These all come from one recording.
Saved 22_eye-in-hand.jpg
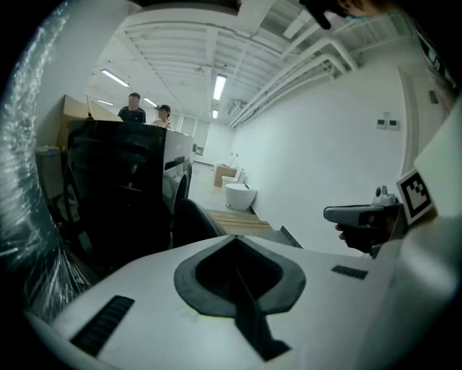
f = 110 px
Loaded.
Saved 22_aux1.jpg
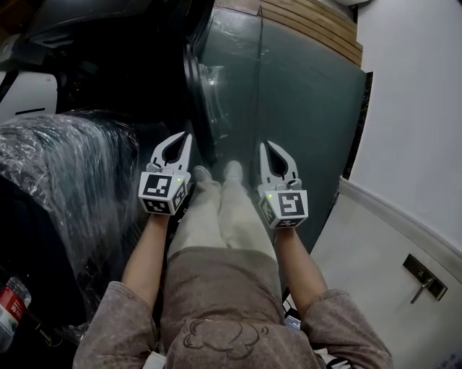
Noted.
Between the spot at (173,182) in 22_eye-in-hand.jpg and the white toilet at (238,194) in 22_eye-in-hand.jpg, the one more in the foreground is the spot at (173,182) in 22_eye-in-hand.jpg.
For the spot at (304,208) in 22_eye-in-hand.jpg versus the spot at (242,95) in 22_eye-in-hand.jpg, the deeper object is the spot at (242,95) in 22_eye-in-hand.jpg.
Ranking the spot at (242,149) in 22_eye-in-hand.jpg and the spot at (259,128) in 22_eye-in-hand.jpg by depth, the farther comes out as the spot at (242,149) in 22_eye-in-hand.jpg.
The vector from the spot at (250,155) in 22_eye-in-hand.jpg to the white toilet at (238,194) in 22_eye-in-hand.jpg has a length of 139 cm.
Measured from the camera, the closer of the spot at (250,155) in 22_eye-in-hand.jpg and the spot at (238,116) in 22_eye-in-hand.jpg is the spot at (250,155) in 22_eye-in-hand.jpg.
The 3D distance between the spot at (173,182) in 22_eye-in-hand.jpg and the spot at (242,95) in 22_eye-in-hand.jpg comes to 337 cm.
